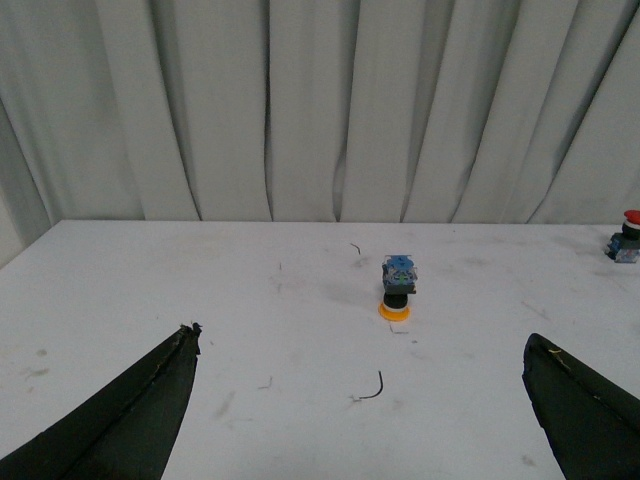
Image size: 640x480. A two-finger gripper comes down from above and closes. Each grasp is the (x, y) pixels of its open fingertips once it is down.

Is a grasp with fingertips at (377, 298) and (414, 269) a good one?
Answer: Yes

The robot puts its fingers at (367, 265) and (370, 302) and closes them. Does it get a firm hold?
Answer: No

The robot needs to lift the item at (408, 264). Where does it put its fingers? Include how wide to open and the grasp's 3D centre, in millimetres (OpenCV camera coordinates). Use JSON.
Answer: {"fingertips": [[373, 283], [422, 283]], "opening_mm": 58, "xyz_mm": [91, 45, 473]}

